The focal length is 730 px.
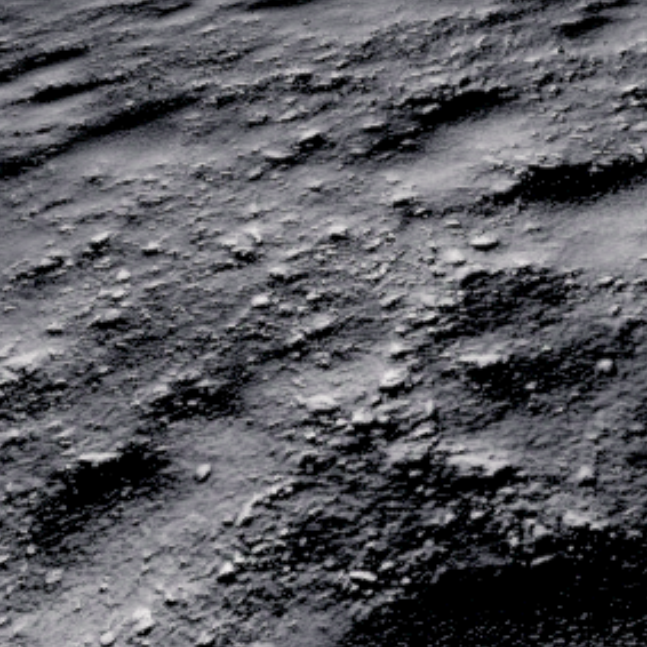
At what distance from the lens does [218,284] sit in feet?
10.4

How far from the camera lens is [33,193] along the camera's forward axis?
4192 mm

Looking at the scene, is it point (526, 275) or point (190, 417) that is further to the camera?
point (526, 275)

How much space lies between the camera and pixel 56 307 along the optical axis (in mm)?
3252

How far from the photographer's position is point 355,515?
2214 millimetres

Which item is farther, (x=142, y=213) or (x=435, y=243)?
(x=142, y=213)

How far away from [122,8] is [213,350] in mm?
5946

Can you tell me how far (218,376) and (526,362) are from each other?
42.3 inches

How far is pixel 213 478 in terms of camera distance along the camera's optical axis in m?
2.40

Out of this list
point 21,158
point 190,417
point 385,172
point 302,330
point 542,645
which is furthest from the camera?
point 21,158

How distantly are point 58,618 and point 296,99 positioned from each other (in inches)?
131

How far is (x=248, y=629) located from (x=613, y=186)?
2304 mm

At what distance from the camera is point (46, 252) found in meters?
3.63

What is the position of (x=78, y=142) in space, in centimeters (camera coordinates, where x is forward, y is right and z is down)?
(466, -163, -121)

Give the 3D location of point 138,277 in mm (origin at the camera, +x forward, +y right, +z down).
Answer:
(3312, -844, -225)

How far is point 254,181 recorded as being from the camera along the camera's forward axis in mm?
3810

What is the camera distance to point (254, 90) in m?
4.82

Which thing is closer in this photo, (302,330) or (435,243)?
(302,330)

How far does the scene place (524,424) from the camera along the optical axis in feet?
7.68

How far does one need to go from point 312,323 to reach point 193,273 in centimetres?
70

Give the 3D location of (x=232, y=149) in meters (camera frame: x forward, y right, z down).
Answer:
(4.16, -0.54, -1.03)

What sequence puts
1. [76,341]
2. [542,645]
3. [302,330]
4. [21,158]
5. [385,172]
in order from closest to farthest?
[542,645] → [302,330] → [76,341] → [385,172] → [21,158]

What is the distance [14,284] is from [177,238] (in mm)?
793
